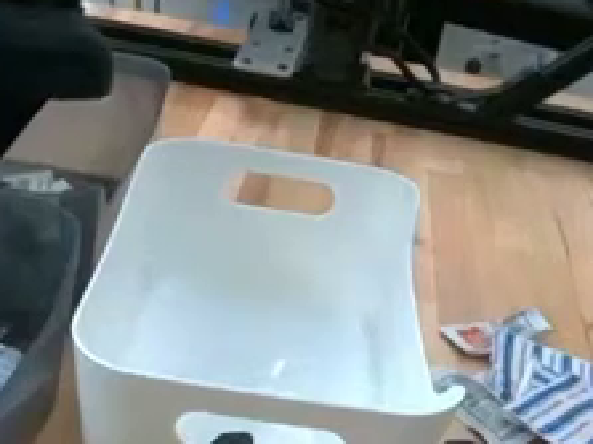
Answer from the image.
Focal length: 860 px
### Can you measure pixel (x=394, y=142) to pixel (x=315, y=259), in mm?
175

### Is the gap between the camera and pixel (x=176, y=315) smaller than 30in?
Yes

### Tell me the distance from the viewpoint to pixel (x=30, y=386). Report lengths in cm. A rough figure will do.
30

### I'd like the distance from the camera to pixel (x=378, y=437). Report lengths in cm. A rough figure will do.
27

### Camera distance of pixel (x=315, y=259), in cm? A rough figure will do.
44

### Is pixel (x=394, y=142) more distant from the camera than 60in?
No

